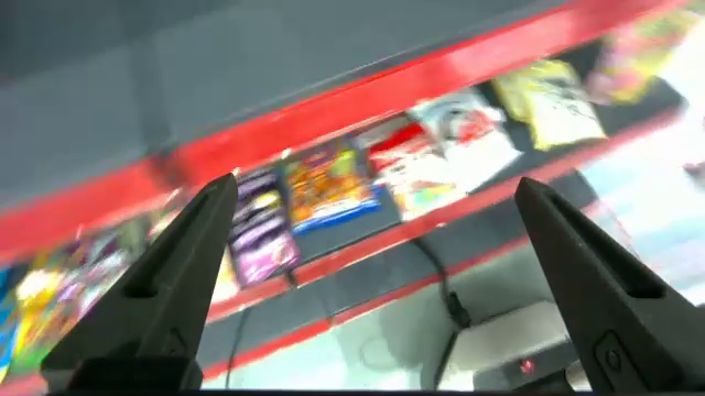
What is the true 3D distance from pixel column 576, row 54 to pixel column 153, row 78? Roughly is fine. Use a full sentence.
Measured in 3D, the distance from pixel column 576, row 54 to pixel column 153, row 78 is 85 cm.
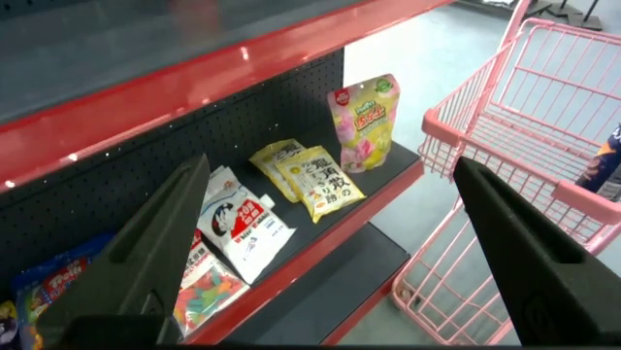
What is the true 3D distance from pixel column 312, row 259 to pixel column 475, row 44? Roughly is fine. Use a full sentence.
Measured in 3D, the distance from pixel column 312, row 259 to pixel column 475, row 44 is 260 cm.
